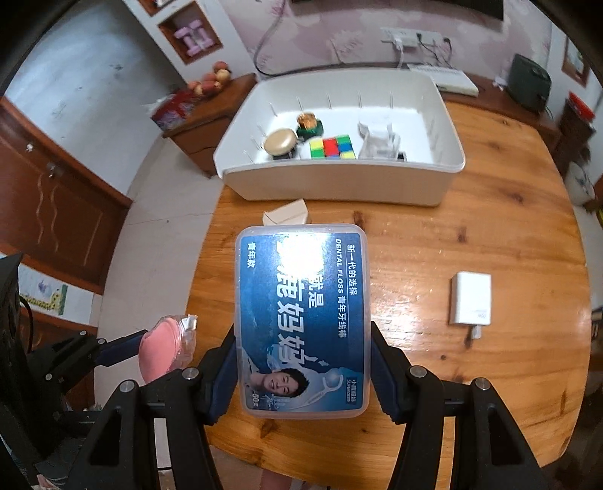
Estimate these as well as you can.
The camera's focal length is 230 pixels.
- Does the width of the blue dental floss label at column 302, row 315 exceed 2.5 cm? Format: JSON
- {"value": true}
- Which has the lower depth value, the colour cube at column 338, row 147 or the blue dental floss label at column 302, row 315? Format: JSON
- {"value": "blue dental floss label"}
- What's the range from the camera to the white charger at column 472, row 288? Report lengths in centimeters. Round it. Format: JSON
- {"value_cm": 19}
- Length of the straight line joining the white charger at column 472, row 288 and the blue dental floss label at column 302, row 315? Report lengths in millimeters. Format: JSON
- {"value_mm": 205}
